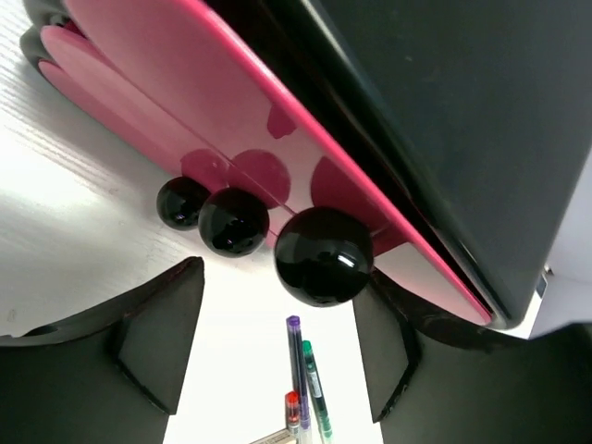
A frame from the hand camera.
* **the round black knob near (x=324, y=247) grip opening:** 3.0 centimeters.
